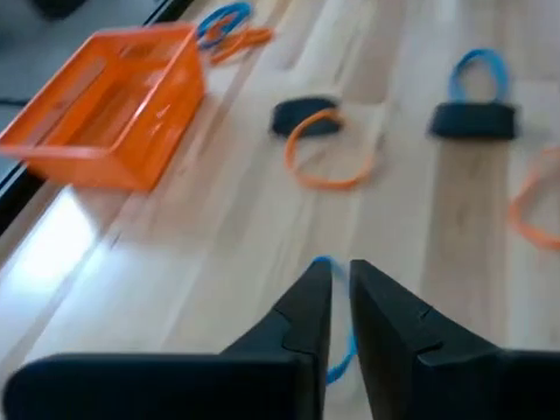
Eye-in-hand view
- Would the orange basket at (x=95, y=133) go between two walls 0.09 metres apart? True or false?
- False
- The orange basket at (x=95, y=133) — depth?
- Approx. 33.9 centimetres
